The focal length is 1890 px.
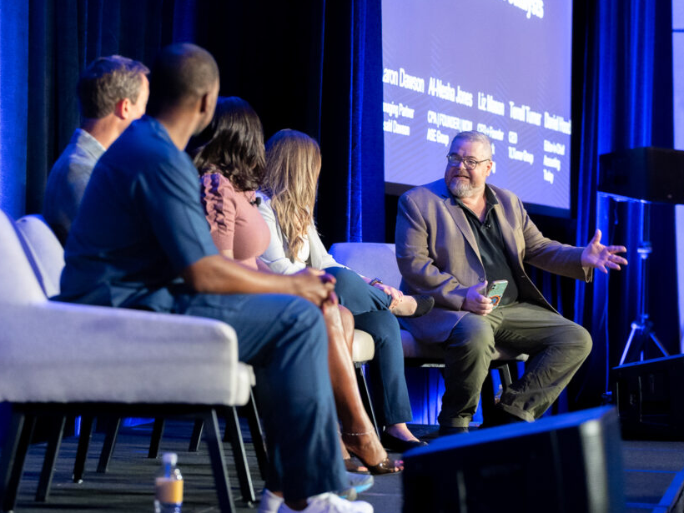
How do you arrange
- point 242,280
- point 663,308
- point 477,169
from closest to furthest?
point 242,280, point 477,169, point 663,308

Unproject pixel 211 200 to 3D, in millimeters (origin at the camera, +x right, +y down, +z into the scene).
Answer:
(-322, -138, 4669)

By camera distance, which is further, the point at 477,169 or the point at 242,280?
the point at 477,169

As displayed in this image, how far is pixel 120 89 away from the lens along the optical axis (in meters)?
4.89

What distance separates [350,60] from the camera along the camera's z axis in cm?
887

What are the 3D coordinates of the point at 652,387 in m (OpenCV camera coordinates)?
(1.28, 0.54, 7.79)

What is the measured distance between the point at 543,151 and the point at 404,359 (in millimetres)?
4955

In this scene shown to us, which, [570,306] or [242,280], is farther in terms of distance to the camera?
[570,306]

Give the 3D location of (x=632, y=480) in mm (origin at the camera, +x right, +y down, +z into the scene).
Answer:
(839, 648, 5478)

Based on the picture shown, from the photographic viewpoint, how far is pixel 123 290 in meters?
3.70

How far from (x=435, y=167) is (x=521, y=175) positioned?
1.54 metres

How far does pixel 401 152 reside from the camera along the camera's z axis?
955 cm

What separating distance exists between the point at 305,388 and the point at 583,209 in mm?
9366

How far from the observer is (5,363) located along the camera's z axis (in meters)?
3.73

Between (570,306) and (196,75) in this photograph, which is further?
(570,306)

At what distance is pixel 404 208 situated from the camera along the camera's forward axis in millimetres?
7665

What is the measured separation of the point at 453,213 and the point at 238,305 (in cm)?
405

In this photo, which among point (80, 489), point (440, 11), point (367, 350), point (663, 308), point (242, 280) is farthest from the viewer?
point (663, 308)

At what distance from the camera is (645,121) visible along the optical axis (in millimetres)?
12736

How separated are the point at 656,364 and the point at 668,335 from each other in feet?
16.1

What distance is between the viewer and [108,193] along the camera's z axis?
144 inches

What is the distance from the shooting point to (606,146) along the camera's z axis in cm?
1287

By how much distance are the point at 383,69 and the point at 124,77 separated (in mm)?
4420
